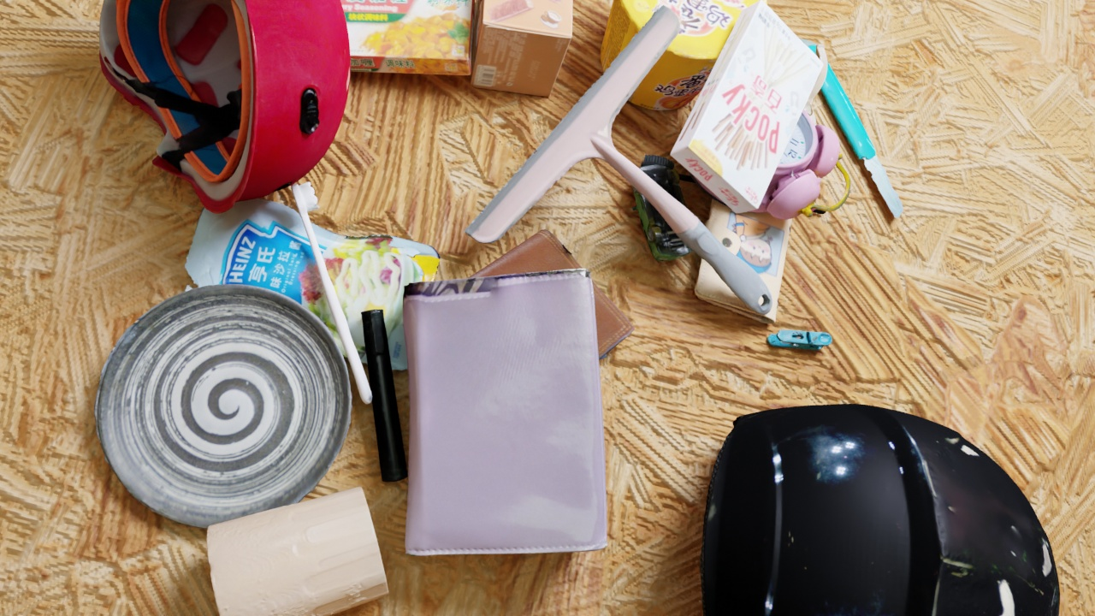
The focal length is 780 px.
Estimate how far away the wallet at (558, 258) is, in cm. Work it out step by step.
Opposite edges: (508, 251), (632, 332)
Actual span ~ 12.4 cm
Span in pixels = sqrt((632 - 508)**2 + (332 - 251)**2) = 148 px
Distance = focal length * actual span / span in pixels = 780 * 12.4 / 148 = 65.4 cm
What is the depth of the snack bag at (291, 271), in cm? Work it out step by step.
Opposite edges: (193, 237), (402, 307)
Actual span ~ 17.5 cm
Span in pixels = sqrt((402 - 193)**2 + (307 - 237)**2) = 220 px
Distance = focal length * actual span / span in pixels = 780 * 17.5 / 220 = 62.0 cm
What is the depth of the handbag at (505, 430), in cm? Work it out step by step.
Opposite edges: (505, 274), (505, 553)
Actual span ~ 20.6 cm
Span in pixels = 553 - 274 = 279 px
Distance = focal length * actual span / span in pixels = 780 * 20.6 / 279 = 57.6 cm
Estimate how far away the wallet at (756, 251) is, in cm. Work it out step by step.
Opposite edges: (757, 213), (739, 313)
Actual span ~ 9.4 cm
Span in pixels = sqrt((757 - 739)**2 + (313 - 213)**2) = 102 px
Distance = focal length * actual span / span in pixels = 780 * 9.4 / 102 = 71.9 cm
